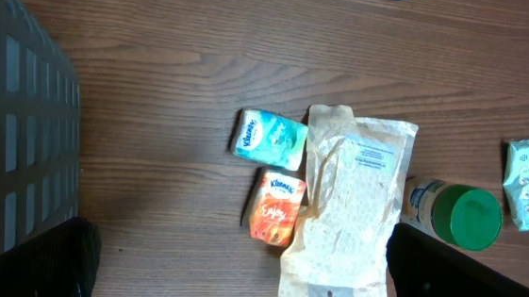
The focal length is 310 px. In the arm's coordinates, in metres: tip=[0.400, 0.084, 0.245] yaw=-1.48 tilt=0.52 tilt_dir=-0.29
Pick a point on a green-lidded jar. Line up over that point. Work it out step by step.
Green-lidded jar: pixel (452, 210)
Where the gripper would land: (192, 162)
Error right in the picture ≈ 0.259 m
Error up in the picture ≈ -0.044 m
Picture right, in the arm's axes = (cos(yaw), sin(yaw)) = (cos(-1.48), sin(-1.48)) = (0.091, -0.996)
Picture up, in the arm's axes = (-sin(yaw), cos(yaw)) = (0.996, 0.091)
Move = error right × picture right + error up × picture up = 0.259 × (0.091, -0.996) + (-0.044) × (0.996, 0.091) = (-0.020, -0.262) m
New position = tip + move = (0.400, 0.084) + (-0.020, -0.262) = (0.380, -0.178) m
Distance to move = √((-0.020)² + (-0.262)²) = 0.263 m
Lined up before moving (within 0.02 m)? 0.263 ≥ 0.02, so no
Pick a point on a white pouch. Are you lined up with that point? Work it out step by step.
White pouch: pixel (357, 147)
Where the gripper would land: (192, 162)
Error right in the picture ≈ 0.178 m
Error up in the picture ≈ 0.020 m
Picture right, in the arm's axes = (cos(yaw), sin(yaw)) = (cos(-1.48), sin(-1.48)) = (0.091, -0.996)
Picture up, in the arm's axes = (-sin(yaw), cos(yaw)) = (0.996, 0.091)
Move = error right × picture right + error up × picture up = 0.178 × (0.091, -0.996) + 0.020 × (0.996, 0.091) = (0.036, -0.175) m
New position = tip + move = (0.400, 0.084) + (0.036, -0.175) = (0.436, -0.091) m
Distance to move = √(0.036² + (-0.175)²) = 0.179 m
Lined up (within 0.02 m)? 0.179 ≥ 0.02, so no
